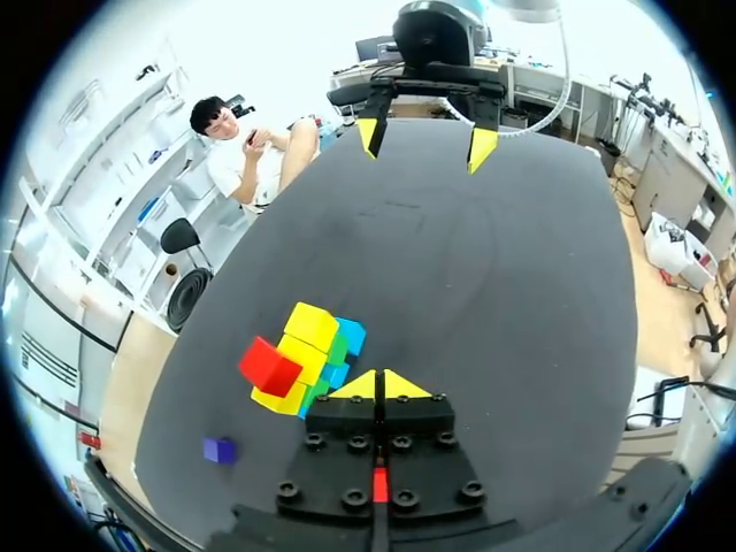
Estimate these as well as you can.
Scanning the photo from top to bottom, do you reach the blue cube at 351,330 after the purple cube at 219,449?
no
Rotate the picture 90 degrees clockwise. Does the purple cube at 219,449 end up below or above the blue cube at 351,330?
above
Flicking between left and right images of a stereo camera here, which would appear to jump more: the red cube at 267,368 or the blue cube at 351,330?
the red cube
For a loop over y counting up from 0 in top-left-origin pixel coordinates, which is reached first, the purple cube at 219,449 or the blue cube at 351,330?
the blue cube
